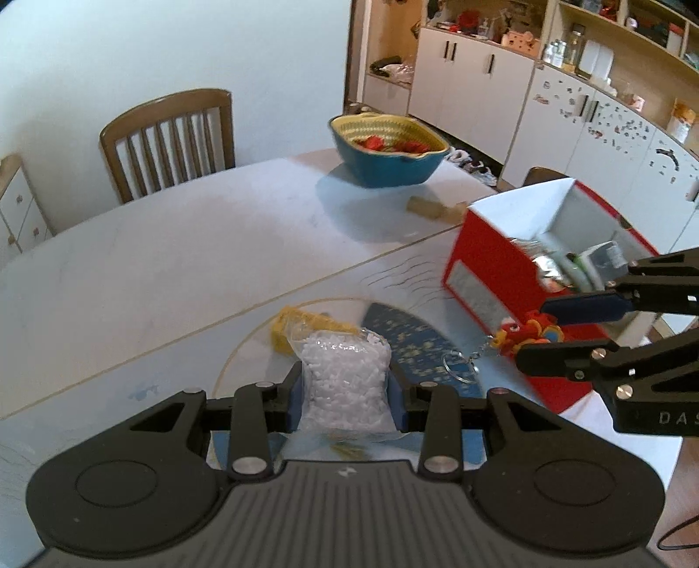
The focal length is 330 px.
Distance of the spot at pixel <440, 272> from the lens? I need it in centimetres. 38.7
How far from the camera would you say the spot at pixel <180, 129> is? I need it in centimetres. 90.6
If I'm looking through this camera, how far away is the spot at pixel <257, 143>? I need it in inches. 44.6
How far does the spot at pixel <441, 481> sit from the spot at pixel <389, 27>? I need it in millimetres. 3226
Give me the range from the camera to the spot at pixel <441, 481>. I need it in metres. 0.057
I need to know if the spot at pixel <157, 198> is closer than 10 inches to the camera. no
